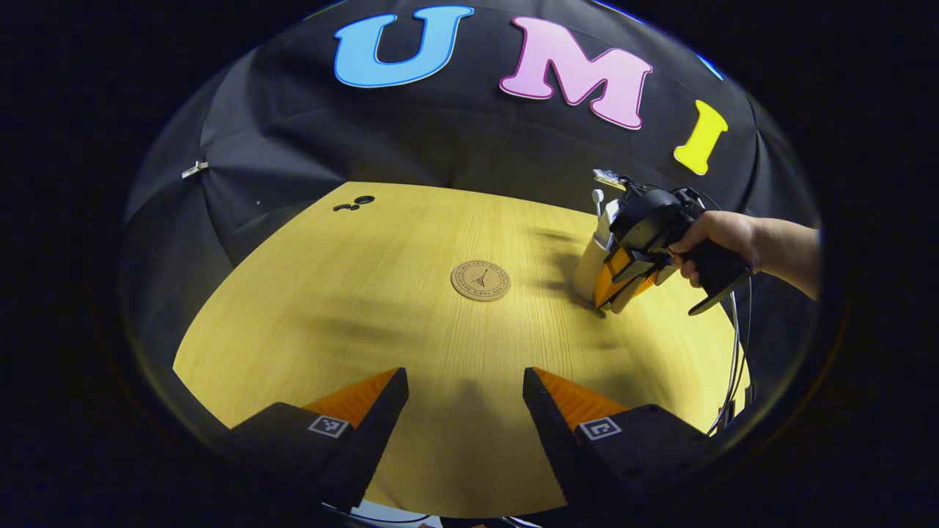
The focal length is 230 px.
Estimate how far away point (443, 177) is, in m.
0.562
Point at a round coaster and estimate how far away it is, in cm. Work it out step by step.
Pixel: (480, 283)
Endpoints: (451, 280), (509, 280)
Apparent size = 509 - 451 = 58 px
Real size ≈ 8.8 cm
Depth = focal length * real size / apparent size = 230 * 8.8 / 58 = 34.9 cm
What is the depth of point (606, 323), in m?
0.303
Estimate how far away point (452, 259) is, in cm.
37.7
